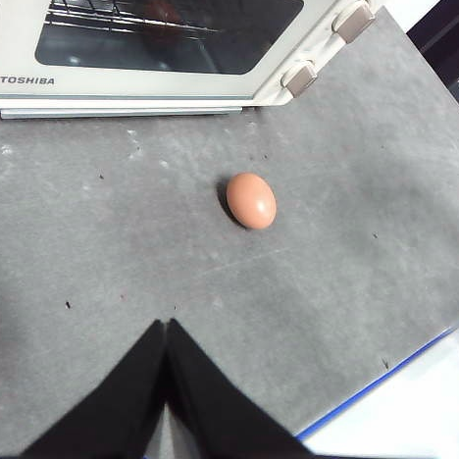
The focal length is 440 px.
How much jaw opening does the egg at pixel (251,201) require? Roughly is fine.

Roughly 6 cm

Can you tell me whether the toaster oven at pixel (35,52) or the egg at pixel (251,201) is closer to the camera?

The toaster oven

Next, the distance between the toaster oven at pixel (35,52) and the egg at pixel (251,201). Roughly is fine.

Roughly 23 cm

